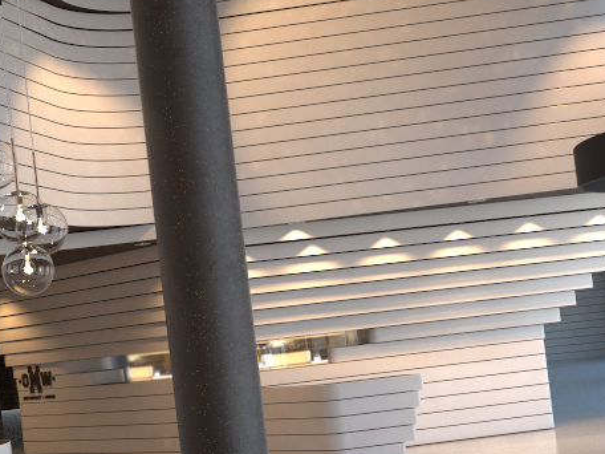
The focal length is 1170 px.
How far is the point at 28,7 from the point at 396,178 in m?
4.30

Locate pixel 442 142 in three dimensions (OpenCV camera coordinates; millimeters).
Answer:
(1486, -897, 12954)

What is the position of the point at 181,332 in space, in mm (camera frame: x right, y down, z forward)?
(-508, 442, 4868)

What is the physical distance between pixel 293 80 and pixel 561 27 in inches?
114

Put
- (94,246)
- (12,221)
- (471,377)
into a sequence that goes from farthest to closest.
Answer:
(471,377) > (94,246) > (12,221)

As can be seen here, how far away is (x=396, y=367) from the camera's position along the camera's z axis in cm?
1404

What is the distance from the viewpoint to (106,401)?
49.3 ft

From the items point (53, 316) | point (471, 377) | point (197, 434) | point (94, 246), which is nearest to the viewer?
point (197, 434)

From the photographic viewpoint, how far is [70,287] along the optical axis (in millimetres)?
15055

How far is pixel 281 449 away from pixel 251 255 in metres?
2.22

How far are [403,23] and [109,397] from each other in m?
6.01

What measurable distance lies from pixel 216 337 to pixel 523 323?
10.0 m

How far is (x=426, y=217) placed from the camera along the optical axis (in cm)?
1347

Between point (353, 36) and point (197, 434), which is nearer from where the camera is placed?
point (197, 434)

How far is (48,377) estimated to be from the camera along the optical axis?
15722 millimetres

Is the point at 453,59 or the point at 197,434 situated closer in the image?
the point at 197,434

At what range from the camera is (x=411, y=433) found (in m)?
12.9

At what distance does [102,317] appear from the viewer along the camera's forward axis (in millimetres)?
14814

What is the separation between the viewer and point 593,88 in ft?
42.7

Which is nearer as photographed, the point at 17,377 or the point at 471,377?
the point at 471,377

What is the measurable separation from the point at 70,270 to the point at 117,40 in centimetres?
343

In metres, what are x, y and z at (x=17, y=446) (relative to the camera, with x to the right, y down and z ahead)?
(-4.11, 3.18, 16.48)

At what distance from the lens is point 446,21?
13057mm
